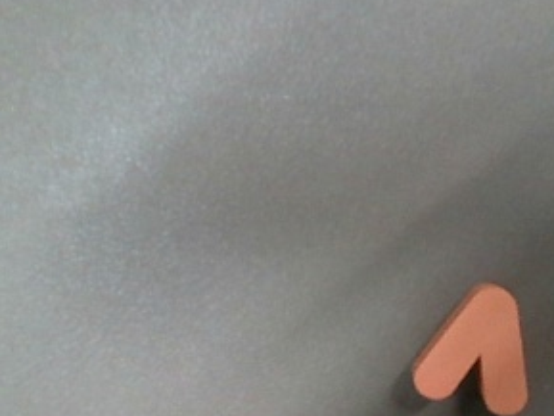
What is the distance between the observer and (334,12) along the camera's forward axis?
146 mm

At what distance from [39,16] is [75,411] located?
7.8cm

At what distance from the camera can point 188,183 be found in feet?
0.490

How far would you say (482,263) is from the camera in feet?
0.477

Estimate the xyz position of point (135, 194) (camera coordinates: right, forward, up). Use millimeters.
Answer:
(-28, 150, 2)

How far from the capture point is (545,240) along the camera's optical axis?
14.4cm

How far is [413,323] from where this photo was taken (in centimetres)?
14.7

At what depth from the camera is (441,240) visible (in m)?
0.146

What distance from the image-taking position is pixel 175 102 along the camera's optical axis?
149 mm

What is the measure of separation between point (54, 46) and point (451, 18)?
76mm

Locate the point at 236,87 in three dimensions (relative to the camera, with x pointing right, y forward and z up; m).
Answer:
(-0.007, 0.148, 0.023)

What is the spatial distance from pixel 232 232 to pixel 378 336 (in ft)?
0.117

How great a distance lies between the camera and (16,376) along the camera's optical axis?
0.153 m

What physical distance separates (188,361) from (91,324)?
0.021m

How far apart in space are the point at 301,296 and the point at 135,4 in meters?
0.064

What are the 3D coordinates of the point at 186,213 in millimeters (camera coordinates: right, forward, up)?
(-17, 150, -2)

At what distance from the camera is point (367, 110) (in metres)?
0.146
